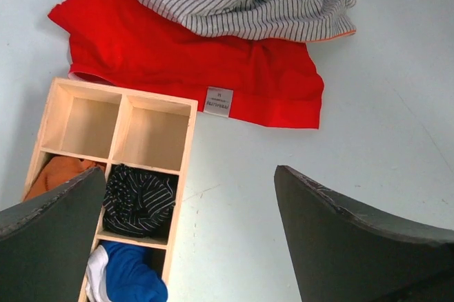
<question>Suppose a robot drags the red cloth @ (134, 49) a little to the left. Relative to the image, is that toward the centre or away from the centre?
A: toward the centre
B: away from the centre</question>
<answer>B</answer>
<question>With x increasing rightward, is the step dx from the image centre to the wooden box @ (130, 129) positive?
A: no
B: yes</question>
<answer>A</answer>
